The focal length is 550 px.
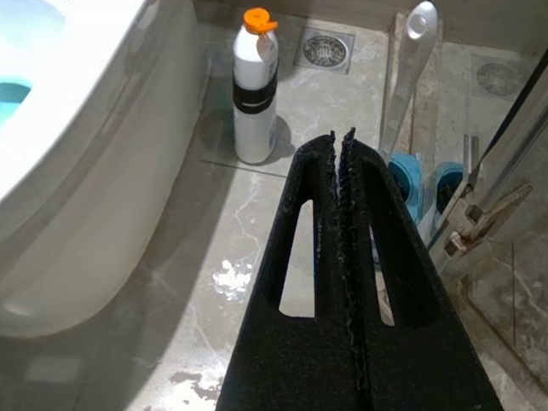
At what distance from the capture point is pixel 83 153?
1.487 ft

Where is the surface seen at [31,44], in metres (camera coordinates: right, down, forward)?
(-0.268, -0.178, 0.601)

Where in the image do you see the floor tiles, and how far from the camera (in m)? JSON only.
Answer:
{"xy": [210, 234], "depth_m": 0.809}

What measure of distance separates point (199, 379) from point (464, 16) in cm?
72.6

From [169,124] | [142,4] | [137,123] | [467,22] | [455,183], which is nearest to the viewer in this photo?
[142,4]

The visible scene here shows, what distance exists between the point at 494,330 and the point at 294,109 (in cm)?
46.5

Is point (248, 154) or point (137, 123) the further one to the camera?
point (248, 154)

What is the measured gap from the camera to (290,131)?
0.903 metres

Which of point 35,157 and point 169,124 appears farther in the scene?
point 169,124

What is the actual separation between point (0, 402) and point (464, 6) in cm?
91.3

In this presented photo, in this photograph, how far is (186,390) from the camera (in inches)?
27.67

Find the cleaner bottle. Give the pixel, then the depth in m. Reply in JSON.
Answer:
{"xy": [255, 98], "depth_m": 0.730}

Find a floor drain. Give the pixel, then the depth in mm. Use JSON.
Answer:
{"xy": [324, 50], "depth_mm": 1000}

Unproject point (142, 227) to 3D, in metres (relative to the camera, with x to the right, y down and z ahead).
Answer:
(-0.183, 0.030, 0.773)

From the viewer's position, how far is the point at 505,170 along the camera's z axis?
0.402 meters

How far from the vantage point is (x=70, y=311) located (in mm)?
691

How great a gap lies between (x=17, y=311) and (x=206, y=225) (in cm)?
28.0

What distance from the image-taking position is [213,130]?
900 mm

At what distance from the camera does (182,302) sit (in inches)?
29.83

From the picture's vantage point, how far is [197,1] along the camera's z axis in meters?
1.043
